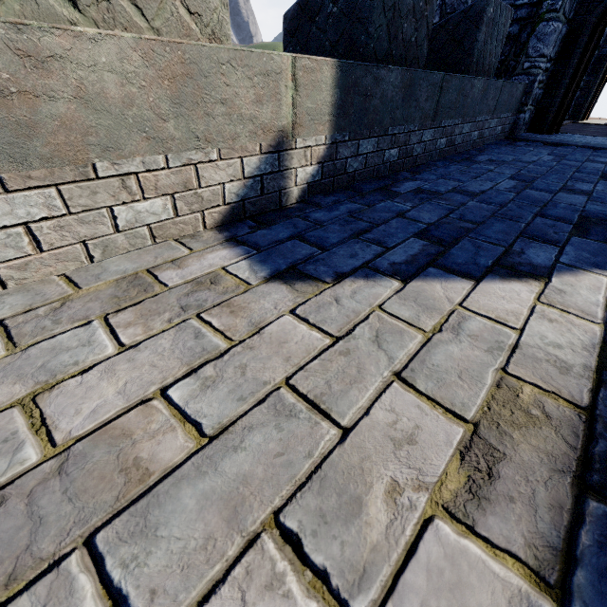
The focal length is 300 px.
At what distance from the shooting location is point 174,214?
6.51 feet

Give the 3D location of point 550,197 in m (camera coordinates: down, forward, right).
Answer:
(-1.12, 3.22, 2.62)

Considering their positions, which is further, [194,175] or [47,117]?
[194,175]

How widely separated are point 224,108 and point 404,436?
2.09 meters

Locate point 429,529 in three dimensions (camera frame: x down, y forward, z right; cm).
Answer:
(57, 76, 31)

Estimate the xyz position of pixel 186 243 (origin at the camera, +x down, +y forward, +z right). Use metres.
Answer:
(-0.40, 2.02, -0.78)

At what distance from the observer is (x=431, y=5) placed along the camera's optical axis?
346cm

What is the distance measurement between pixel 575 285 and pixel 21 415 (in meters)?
2.60

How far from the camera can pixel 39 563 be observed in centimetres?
69

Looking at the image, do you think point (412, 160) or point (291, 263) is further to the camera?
point (412, 160)

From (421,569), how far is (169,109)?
222 centimetres

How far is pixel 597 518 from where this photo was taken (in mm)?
773

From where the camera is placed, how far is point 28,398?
104 centimetres

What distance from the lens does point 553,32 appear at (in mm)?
6133

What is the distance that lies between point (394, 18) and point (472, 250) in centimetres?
279

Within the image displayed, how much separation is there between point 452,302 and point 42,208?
2.10 meters

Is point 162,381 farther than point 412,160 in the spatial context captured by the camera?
No

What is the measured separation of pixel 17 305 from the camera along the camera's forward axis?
1.42 metres

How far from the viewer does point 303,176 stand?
107 inches

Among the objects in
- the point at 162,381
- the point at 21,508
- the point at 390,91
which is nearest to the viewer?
the point at 21,508

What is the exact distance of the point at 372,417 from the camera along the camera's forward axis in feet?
3.29

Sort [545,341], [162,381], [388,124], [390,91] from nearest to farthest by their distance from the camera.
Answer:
[162,381] → [545,341] → [390,91] → [388,124]

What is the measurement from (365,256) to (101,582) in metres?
1.80
